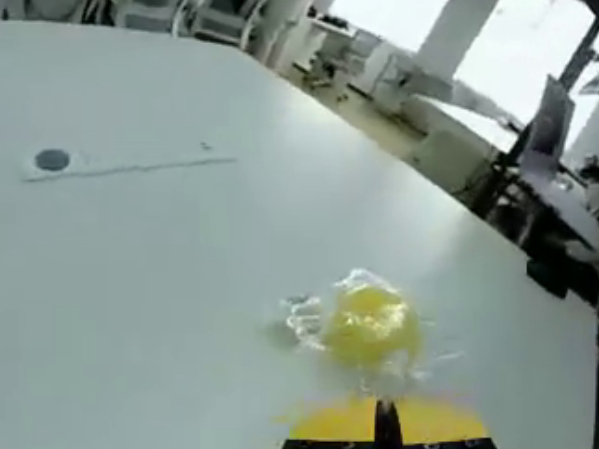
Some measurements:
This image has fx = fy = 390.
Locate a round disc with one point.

(54, 162)

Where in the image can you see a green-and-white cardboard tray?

Not in the image

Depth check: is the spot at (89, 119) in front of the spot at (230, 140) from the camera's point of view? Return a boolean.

True

